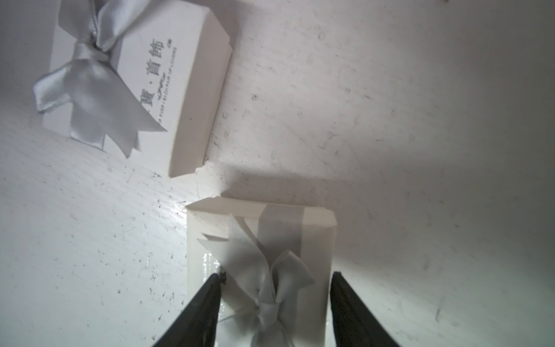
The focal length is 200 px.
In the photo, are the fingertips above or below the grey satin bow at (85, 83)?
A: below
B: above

A

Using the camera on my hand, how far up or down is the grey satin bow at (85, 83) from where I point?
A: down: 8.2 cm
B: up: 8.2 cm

B

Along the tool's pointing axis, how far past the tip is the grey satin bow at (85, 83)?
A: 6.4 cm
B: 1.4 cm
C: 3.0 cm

C

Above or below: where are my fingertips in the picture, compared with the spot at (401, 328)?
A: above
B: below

A

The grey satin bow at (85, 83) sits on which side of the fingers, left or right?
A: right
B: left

B

